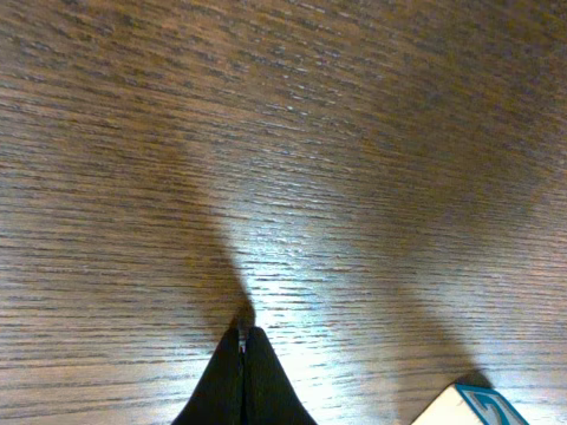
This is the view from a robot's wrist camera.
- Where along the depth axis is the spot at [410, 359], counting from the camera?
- 12.8 centimetres.
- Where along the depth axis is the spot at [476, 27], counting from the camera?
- 7.7 centimetres.
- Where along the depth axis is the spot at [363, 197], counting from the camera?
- 8.8 centimetres.
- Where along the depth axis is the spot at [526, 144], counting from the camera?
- 9.7 centimetres.
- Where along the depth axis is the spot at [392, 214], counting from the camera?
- 9.4 centimetres.
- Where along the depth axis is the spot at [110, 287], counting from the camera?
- 7.8 centimetres.
